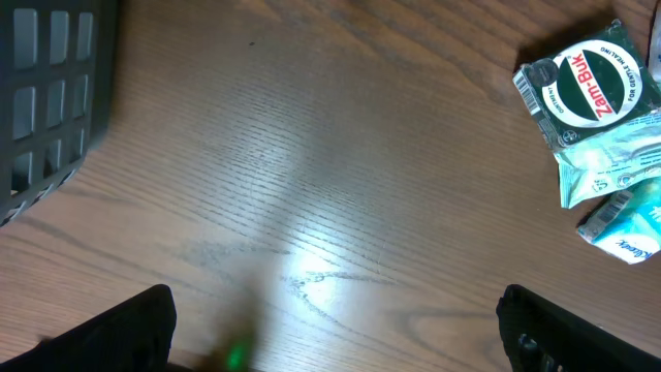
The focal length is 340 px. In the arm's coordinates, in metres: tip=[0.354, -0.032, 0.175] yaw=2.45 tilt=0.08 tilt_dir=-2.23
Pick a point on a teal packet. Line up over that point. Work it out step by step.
Teal packet: pixel (621, 228)
Where the gripper would land: (332, 145)
Error right in the picture ≈ 0.225 m
Error up in the picture ≈ -0.055 m
Picture right, in the arm's axes = (cos(yaw), sin(yaw)) = (cos(2.45), sin(2.45)) = (-0.770, 0.638)
Picture up, in the arm's axes = (-sin(yaw), cos(yaw)) = (-0.638, -0.770)
Move = error right × picture right + error up × picture up = 0.225 × (-0.770, 0.638) + (-0.055) × (-0.638, -0.770) = (-0.138, 0.186) m
New position = tip + move = (0.354, -0.032) + (-0.138, 0.186) = (0.216, 0.154) m
Length of the move = √((-0.138)² + 0.186²) = 0.232 m
Lined up to begin with (within 0.02 m)? 0.232 ≥ 0.02, so no
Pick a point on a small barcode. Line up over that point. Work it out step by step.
Small barcode: pixel (520, 79)
Where the gripper would land: (332, 145)
Error right in the picture ≈ 0.129 m
Error up in the picture ≈ 0.053 m
Picture right, in the arm's axes = (cos(yaw), sin(yaw)) = (cos(2.45), sin(2.45)) = (-0.770, 0.638)
Picture up, in the arm's axes = (-sin(yaw), cos(yaw)) = (-0.638, -0.770)
Move = error right × picture right + error up × picture up = 0.129 × (-0.770, 0.638) + 0.053 × (-0.638, -0.770) = (-0.133, 0.041) m
New position = tip + move = (0.354, -0.032) + (-0.133, 0.041) = (0.221, 0.009) m
Length of the move = √((-0.133)² + 0.041²) = 0.139 m
Lined up to begin with (within 0.02 m)? 0.139 ≥ 0.02, so no
